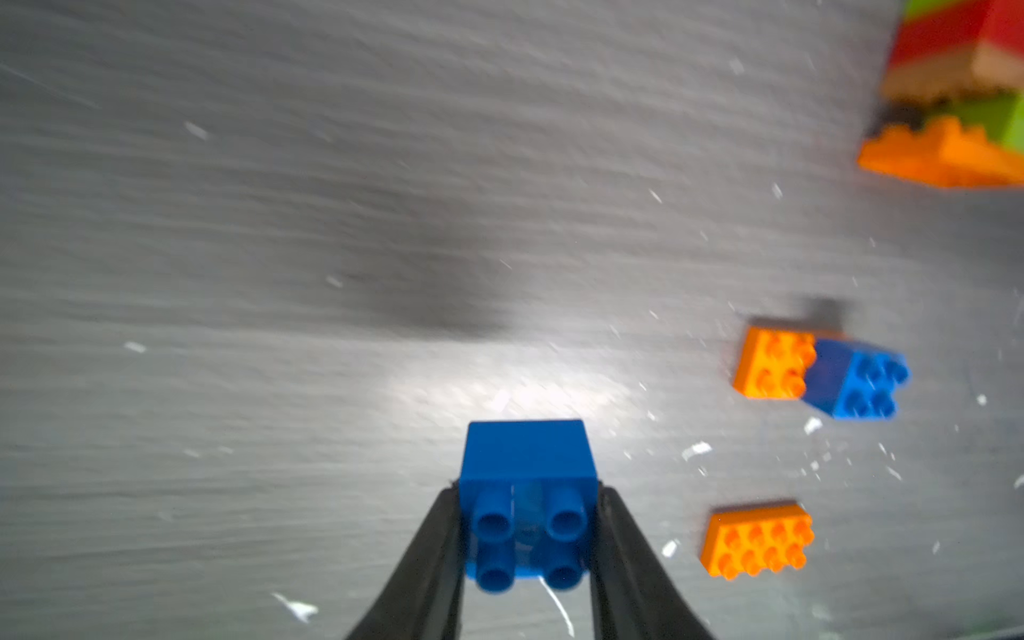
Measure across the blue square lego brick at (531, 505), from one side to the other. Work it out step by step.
Real span ~ 2.9 cm
Edge pixels: (461, 508), (595, 504)
Span in pixels = sqrt((595 - 461)**2 + (508 - 504)**2) = 134 px
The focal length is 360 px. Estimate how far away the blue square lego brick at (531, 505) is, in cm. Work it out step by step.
Distance from the camera = focal length * real span / span in pixels = 360 * 2.9 / 134 = 7.8 cm
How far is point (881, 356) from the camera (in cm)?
16.0
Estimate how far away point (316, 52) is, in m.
0.11
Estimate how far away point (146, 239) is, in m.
0.12
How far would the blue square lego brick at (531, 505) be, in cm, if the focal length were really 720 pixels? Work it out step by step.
Distance from the camera = focal length * real span / span in pixels = 720 * 2.9 / 134 = 15.6 cm
